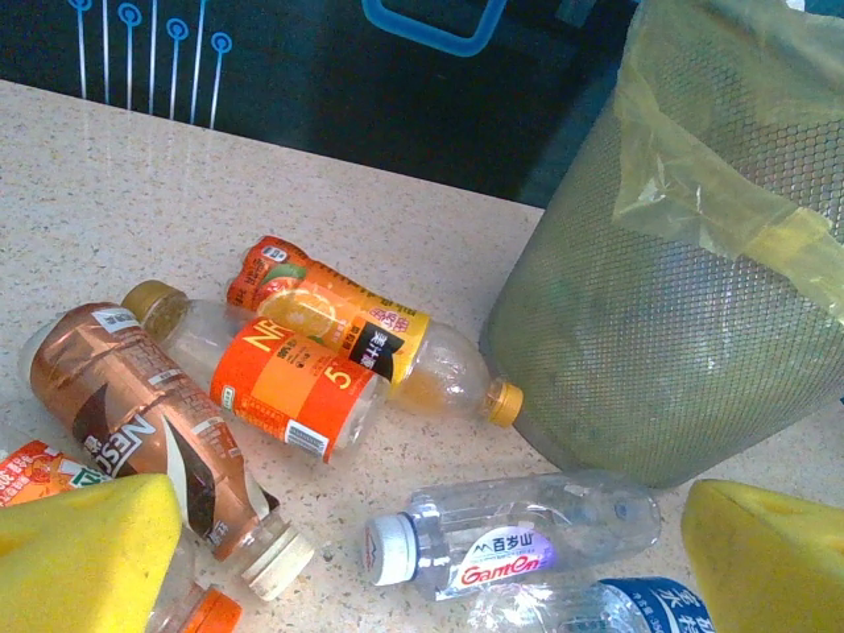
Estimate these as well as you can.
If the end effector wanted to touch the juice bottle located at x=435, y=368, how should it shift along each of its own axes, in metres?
right by 0.004 m, down by 0.107 m and forward by 0.210 m

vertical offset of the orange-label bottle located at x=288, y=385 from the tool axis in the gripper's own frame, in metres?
down by 0.083 m

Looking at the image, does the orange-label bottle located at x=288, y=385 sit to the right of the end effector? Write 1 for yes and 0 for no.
0

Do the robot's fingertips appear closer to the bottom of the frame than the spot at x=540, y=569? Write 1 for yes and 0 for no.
0

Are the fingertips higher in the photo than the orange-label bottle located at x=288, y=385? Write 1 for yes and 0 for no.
0

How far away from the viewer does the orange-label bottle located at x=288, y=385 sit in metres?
0.271 m

